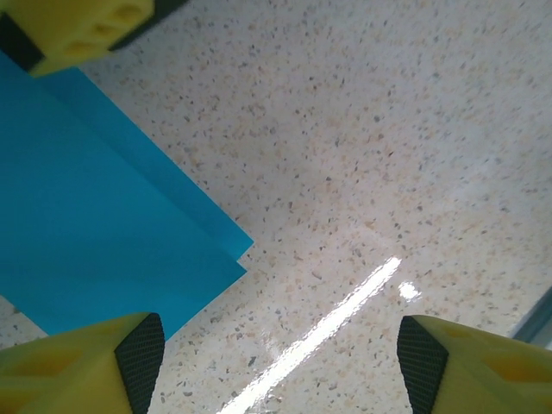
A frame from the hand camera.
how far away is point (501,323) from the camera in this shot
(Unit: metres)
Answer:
about 0.203 m
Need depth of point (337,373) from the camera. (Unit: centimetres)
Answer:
about 17.9 cm
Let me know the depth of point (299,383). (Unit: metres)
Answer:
about 0.175 m
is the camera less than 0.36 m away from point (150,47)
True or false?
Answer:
true
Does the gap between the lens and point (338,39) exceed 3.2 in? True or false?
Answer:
true
